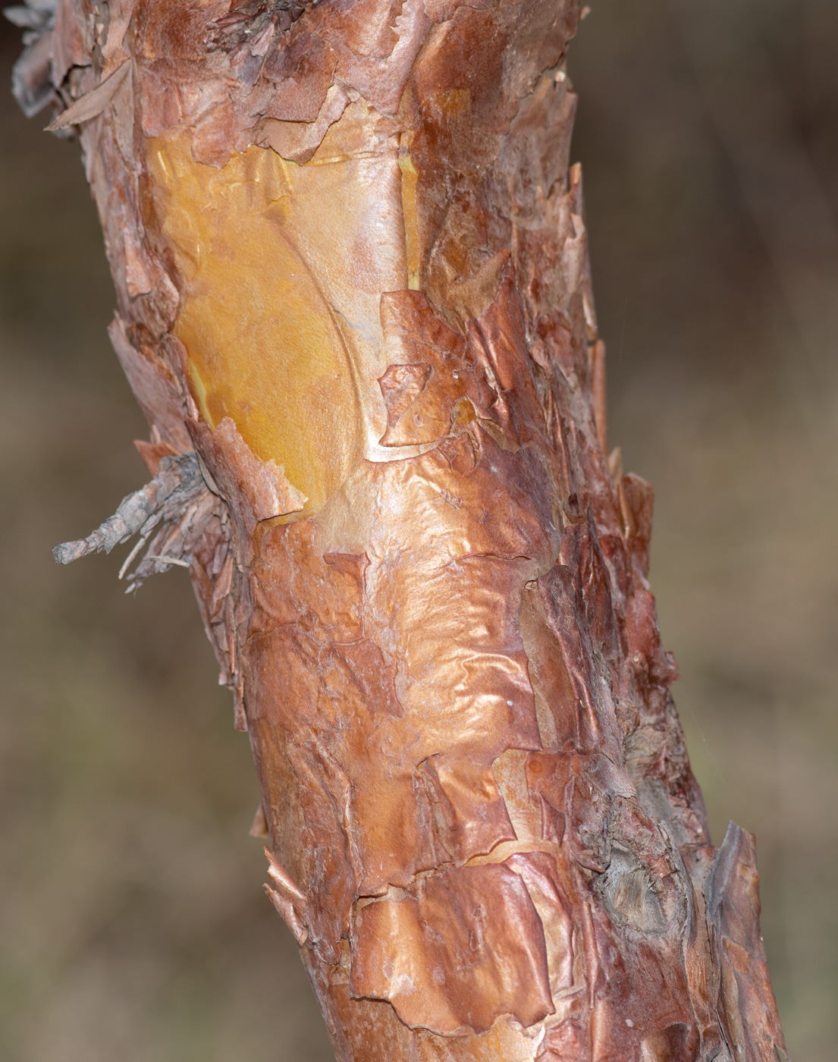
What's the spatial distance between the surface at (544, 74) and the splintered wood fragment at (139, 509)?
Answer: About 8 centimetres
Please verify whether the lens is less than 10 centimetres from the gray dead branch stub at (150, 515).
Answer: No
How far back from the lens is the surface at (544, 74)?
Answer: About 21 centimetres
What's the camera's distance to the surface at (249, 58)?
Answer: About 19 centimetres
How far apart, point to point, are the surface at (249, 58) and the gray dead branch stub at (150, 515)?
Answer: About 6 centimetres
